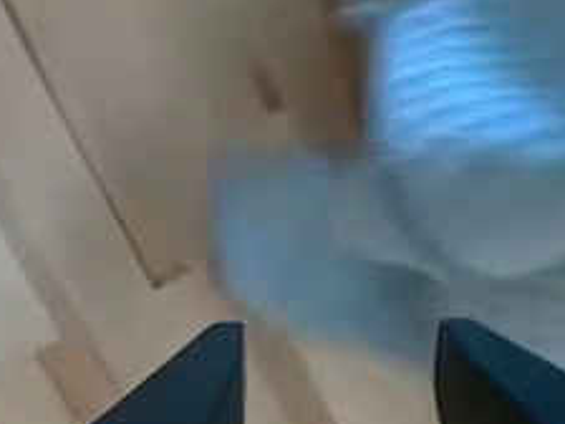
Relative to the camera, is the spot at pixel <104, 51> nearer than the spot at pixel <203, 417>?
No.
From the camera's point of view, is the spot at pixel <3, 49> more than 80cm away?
No.
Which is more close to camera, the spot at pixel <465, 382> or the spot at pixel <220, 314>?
spot at pixel <465, 382>
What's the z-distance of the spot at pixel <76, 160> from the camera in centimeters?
34.6
